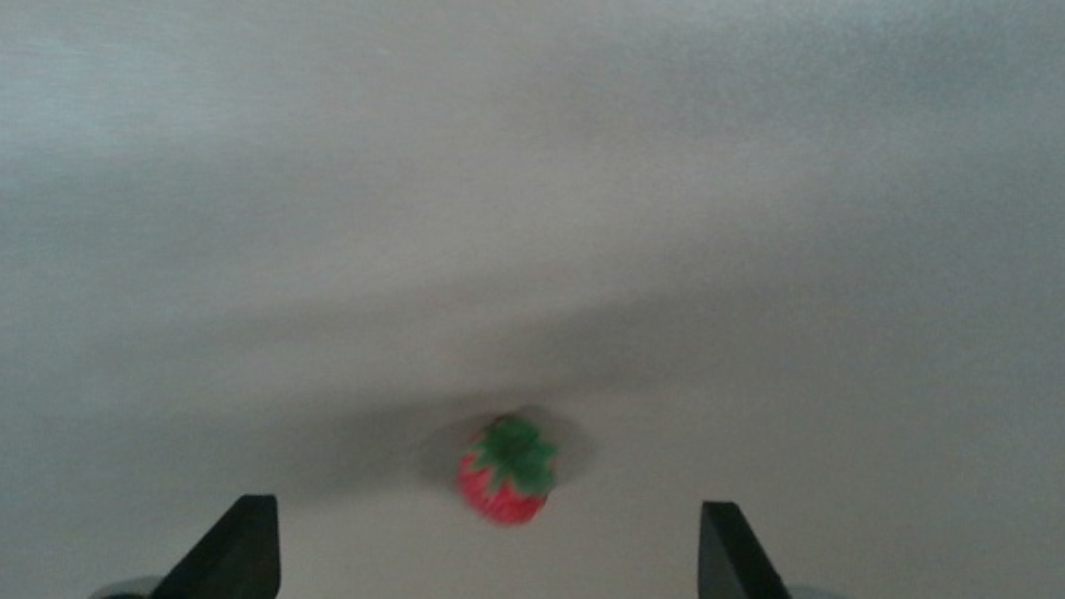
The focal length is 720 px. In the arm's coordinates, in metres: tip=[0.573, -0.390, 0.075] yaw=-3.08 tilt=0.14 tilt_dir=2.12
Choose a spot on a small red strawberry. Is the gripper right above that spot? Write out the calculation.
Small red strawberry: pixel (505, 466)
Spot straight below the gripper: (487, 406)
Error right in the picture ≈ 0.005 m
Error up in the picture ≈ -0.011 m
Picture right, in the arm's axes = (cos(yaw), sin(yaw)) = (cos(-3.08), sin(-3.08)) = (-0.998, -0.062)
Picture up, in the arm's axes = (-sin(yaw), cos(yaw)) = (0.062, -0.998)
Move = error right × picture right + error up × picture up = 0.005 × (-0.998, -0.062) + (-0.011) × (0.062, -0.998) = (-0.006, 0.011) m
New position = tip + move = (0.573, -0.390) + (-0.006, 0.011) = (0.567, -0.379) m
Length of the move = √((-0.006)² + 0.011²) = 0.013 m
Lined up (within 0.02 m)? 0.013 < 0.02, so yes
